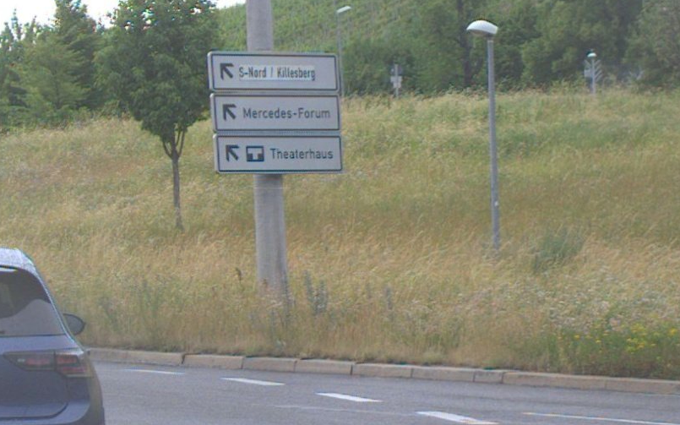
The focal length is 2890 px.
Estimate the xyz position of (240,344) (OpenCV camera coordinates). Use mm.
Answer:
(-1175, 1539, 34051)

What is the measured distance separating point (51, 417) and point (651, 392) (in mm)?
15564

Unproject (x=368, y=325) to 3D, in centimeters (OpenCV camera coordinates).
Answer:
(34, 134, 3448)

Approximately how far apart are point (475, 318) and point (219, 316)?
442cm

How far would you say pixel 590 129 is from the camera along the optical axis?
64481mm

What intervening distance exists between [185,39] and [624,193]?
29.0 ft

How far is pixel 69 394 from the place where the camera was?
43.2 feet

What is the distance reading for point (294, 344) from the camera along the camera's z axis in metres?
33.2

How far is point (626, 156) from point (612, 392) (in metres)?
32.3

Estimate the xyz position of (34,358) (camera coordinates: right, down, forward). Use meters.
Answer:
(-1.39, 0.66, 13.13)

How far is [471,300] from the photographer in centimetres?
3466

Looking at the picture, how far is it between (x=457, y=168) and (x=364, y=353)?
29914 millimetres

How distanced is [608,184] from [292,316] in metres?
20.7

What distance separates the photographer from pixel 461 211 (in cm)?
5304

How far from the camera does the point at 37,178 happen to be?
70587 millimetres

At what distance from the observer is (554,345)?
3005cm

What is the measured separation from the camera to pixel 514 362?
30.1 meters

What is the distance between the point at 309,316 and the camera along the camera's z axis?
109 ft
